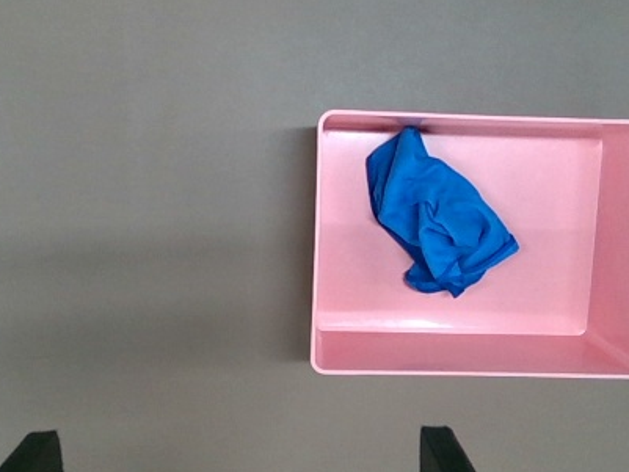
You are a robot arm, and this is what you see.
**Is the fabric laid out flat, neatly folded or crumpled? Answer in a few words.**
Crumpled up

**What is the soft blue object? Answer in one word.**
Cloth

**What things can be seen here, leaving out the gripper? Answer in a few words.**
A blue cloth, a pink bin and a grey surface

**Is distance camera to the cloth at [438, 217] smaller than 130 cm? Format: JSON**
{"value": true}

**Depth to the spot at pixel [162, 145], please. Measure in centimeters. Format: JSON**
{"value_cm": 62.5}

